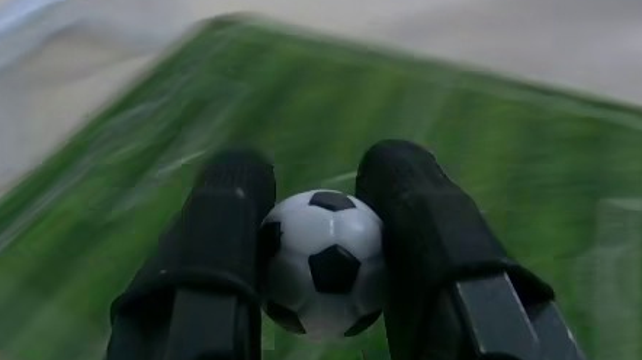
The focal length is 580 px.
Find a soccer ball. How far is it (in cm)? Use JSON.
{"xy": [321, 263], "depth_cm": 7.8}
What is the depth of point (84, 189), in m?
0.215
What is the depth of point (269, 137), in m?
0.235
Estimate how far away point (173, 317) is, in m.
0.060
